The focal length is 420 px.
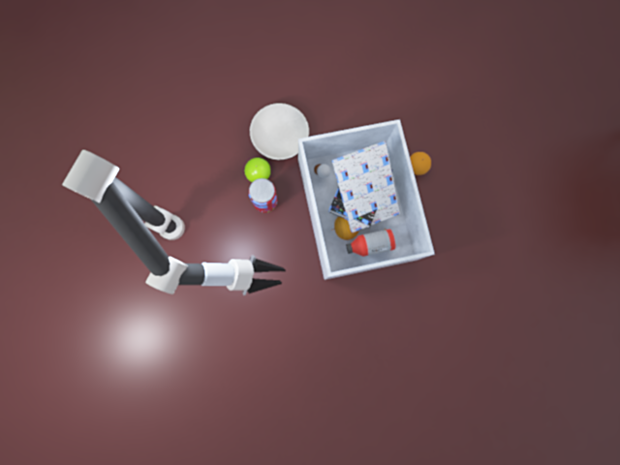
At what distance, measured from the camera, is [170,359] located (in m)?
1.26

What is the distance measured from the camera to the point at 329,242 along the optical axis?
4.359 feet

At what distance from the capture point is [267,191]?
1212mm

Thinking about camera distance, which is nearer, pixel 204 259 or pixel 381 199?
pixel 381 199

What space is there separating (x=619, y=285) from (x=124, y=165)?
162.4cm

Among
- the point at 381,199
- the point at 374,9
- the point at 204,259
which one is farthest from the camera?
the point at 374,9

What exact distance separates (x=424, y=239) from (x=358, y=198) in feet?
0.72

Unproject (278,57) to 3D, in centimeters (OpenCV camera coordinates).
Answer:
(-10.7, -59.2, 142.7)

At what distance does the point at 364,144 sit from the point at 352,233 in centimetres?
30.1

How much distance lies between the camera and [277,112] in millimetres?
1370

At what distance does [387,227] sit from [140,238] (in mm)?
815

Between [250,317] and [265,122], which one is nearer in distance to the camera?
[250,317]

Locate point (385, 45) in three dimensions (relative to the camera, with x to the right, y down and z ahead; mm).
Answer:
(258, -643, 1446)

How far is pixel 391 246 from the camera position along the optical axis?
4.063 ft

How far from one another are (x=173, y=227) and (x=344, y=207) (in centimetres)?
51.4

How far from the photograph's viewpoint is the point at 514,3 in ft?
4.87

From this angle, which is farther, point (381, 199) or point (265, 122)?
point (265, 122)

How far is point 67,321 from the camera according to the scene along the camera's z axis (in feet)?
4.17

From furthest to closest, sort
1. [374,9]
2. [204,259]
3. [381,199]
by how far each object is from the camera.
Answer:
[374,9] → [204,259] → [381,199]

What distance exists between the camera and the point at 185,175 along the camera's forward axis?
135.3cm

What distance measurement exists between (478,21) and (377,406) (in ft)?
4.36

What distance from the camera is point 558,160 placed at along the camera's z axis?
1397 mm

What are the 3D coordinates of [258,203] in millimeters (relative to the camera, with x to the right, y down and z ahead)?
(-151, -83, 1225)
